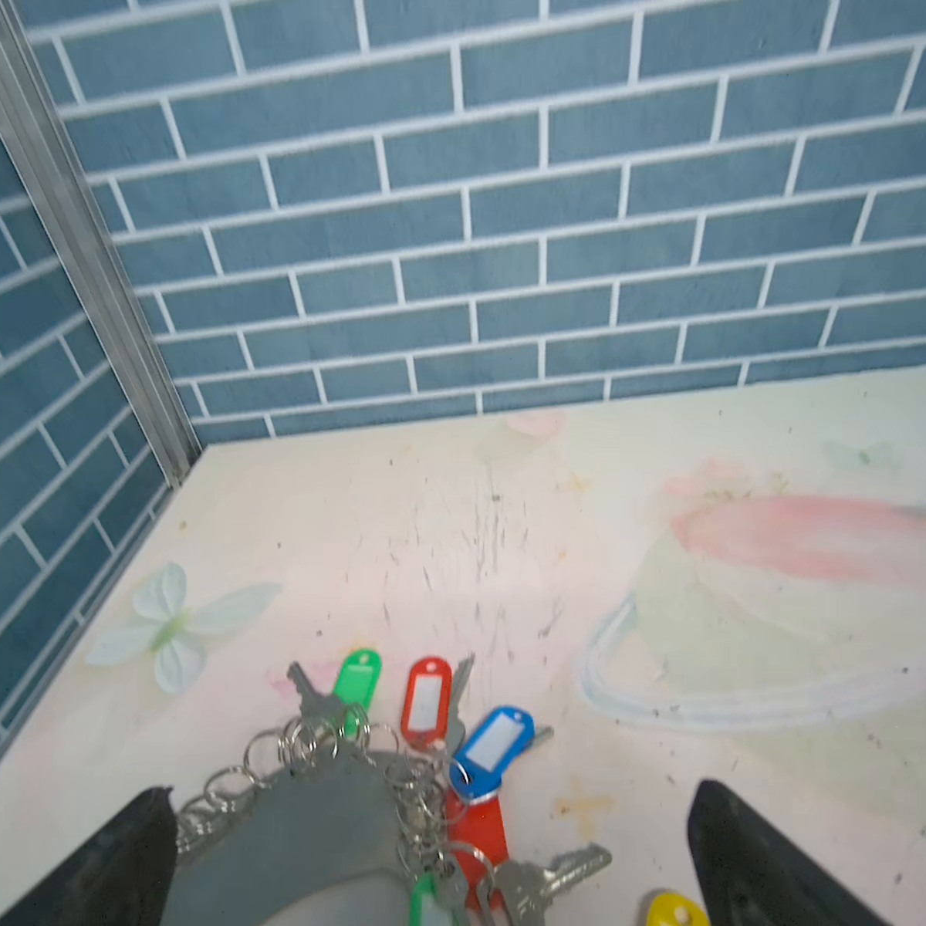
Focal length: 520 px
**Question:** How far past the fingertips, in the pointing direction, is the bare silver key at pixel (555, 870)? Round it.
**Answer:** Approximately 6 cm

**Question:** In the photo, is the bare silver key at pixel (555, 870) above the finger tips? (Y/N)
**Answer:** N

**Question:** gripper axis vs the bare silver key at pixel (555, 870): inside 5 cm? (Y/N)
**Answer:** N

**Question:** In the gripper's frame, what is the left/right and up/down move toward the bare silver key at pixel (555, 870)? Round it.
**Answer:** Right by 5 cm and down by 12 cm

